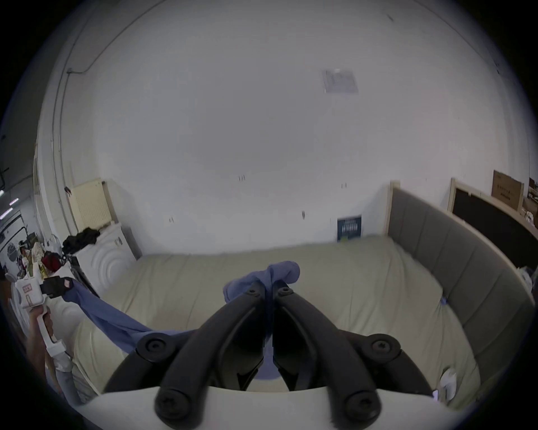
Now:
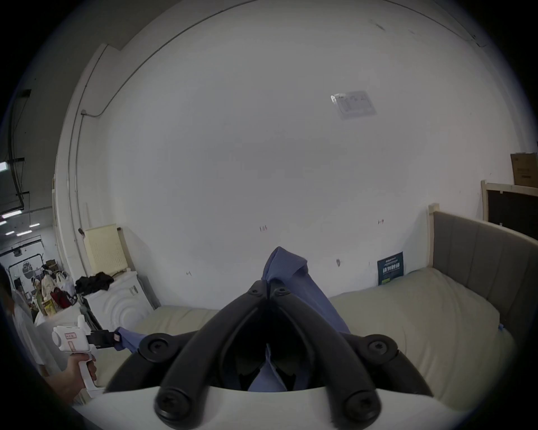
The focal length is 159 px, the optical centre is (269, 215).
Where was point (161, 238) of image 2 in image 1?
[146, 188]
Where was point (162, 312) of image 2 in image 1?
[145, 260]
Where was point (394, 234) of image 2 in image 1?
[355, 199]
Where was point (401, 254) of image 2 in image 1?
[360, 217]
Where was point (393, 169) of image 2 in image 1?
[363, 144]
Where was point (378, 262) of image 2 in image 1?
[338, 220]
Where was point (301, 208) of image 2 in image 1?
[275, 164]
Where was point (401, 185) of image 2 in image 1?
[367, 159]
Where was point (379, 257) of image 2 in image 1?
[339, 216]
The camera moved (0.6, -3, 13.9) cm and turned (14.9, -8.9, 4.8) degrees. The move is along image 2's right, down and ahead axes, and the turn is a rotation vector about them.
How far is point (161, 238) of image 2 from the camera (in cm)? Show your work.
Same point in image 1: (146, 188)
Lens distortion: too large to triangulate
Estimated depth ≈ 102.1 cm
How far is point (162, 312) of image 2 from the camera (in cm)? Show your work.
Same point in image 1: (145, 260)
Lens distortion: too large to triangulate
Estimated depth ≈ 91.9 cm
